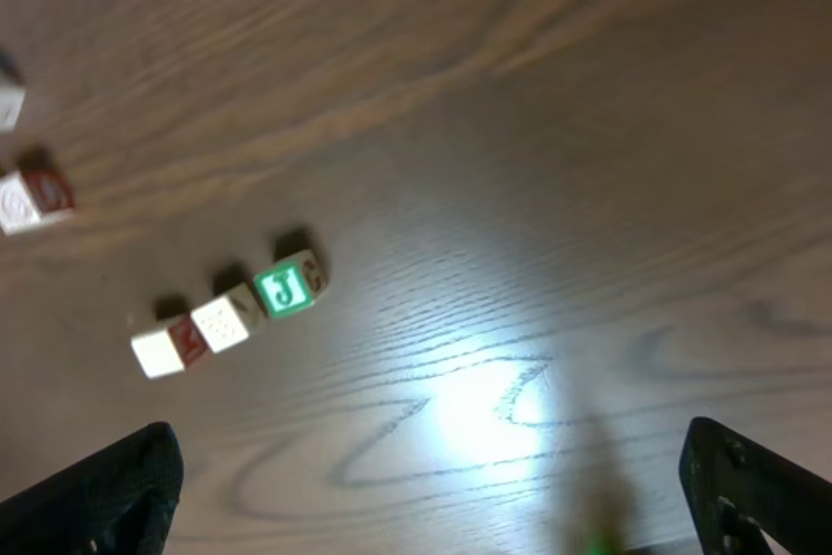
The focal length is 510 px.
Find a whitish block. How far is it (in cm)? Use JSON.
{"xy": [28, 200], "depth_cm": 31.7}
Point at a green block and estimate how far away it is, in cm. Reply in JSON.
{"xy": [281, 286], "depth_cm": 31.1}
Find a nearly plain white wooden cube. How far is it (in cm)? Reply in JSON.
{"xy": [229, 317], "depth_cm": 32.1}
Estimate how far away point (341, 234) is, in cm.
32.6
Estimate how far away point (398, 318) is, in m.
0.338
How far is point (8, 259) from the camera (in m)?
0.368
